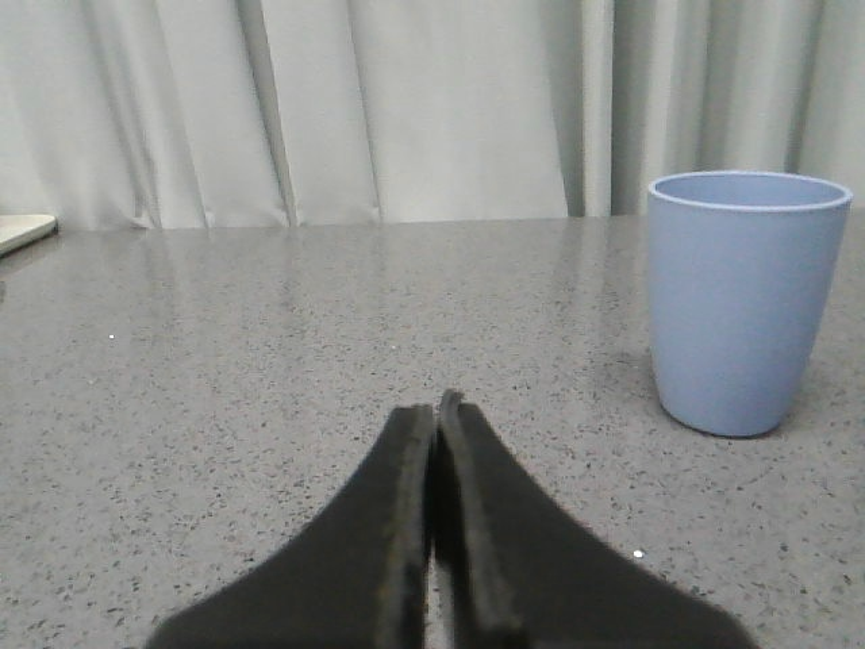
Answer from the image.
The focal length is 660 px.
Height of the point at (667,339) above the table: 4 centimetres
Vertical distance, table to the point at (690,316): 6 centimetres
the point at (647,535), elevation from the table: 0 centimetres
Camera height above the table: 16 centimetres
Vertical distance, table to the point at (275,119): 11 centimetres
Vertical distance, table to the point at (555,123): 10 centimetres
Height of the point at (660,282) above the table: 7 centimetres
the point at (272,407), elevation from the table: 0 centimetres
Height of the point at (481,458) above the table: 11 centimetres
